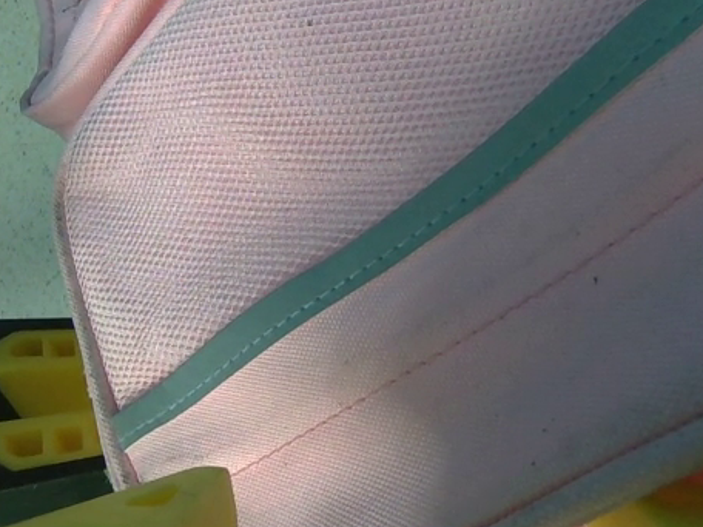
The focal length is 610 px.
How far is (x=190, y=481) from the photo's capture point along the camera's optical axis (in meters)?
0.085

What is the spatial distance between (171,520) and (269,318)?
67mm

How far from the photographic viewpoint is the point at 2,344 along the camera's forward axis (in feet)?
0.689

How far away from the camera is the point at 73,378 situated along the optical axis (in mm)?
212

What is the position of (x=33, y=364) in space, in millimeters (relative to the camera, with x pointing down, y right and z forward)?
(34, -105, 207)

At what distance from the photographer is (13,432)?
0.184m

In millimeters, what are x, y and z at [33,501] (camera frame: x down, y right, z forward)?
(66, -88, 172)

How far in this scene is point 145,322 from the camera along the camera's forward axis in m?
0.160

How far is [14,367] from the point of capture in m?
0.204

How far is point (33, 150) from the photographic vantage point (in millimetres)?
456

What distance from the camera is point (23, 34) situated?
464 mm

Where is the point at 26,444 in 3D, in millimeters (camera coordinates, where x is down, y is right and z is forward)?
(54, -95, 185)

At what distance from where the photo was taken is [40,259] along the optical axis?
448 mm
